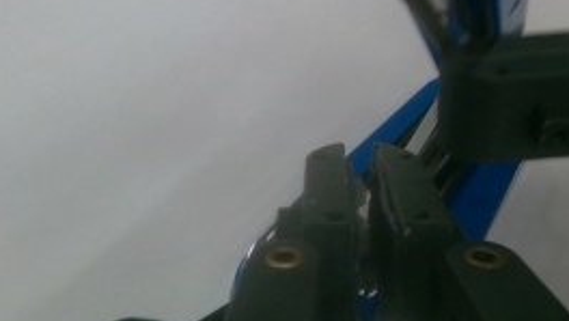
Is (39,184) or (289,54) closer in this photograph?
(39,184)

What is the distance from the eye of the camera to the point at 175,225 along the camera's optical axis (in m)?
0.156

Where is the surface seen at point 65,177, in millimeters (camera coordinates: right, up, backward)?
(-73, -6, -161)

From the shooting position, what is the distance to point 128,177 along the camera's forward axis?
16.4 cm

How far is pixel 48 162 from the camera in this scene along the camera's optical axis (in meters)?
0.164

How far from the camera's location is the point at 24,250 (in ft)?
0.477

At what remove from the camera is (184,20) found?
8.46 inches

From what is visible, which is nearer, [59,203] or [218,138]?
[59,203]

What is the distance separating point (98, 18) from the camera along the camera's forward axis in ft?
0.686

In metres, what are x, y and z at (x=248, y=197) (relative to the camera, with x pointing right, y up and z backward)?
(-0.012, -0.013, -0.165)

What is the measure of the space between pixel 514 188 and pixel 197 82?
13.5 centimetres

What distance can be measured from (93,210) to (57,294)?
0.093ft

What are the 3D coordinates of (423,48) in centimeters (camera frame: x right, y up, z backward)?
(6.8, 5.5, -22.5)

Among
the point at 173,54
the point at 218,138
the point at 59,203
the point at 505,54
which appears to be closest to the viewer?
the point at 505,54

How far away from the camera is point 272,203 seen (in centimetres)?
16.4

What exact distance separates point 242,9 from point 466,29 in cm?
14.7

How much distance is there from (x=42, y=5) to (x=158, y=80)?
0.068 meters

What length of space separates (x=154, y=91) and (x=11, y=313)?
0.092m

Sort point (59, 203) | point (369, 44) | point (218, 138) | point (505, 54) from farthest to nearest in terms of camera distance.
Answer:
point (369, 44) → point (218, 138) → point (59, 203) → point (505, 54)

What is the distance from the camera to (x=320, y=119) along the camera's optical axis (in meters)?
0.190

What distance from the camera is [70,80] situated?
7.33 inches

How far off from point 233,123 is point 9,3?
0.378 ft

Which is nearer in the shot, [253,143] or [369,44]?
[253,143]
